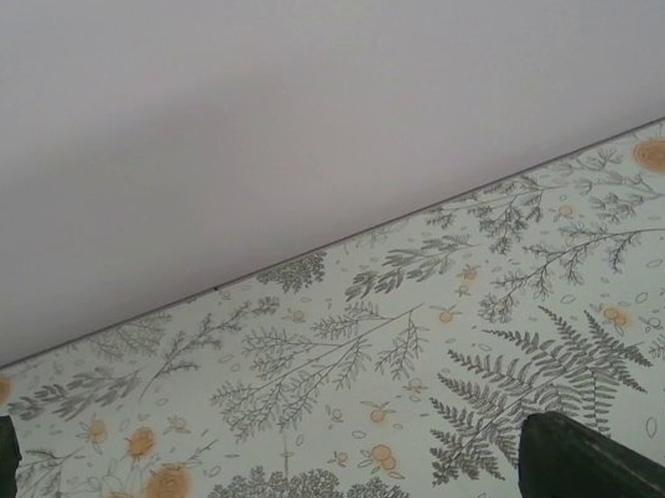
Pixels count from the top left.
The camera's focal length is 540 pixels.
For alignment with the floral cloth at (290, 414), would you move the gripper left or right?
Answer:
right
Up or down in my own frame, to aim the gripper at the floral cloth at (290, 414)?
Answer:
down
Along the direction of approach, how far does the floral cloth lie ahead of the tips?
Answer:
approx. 211 millimeters
